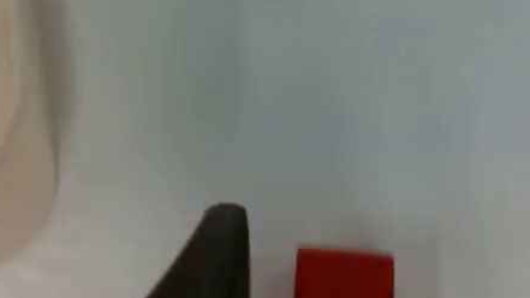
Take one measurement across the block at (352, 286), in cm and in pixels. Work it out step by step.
Physical span: about 4.8 cm
Edges: (295, 286), (393, 286)
Span in the image = 393 - 295 = 98 px
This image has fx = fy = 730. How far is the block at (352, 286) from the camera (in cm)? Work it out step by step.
Depth = focal length * physical span / span in the image = 730 * 4.8 / 98 = 35.8 cm
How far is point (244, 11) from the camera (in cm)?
49.8
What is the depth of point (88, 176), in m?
0.439
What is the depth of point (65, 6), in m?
0.501
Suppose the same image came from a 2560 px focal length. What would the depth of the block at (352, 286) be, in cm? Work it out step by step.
Depth = focal length * physical span / span in the image = 2560 * 4.8 / 98 = 125.4 cm
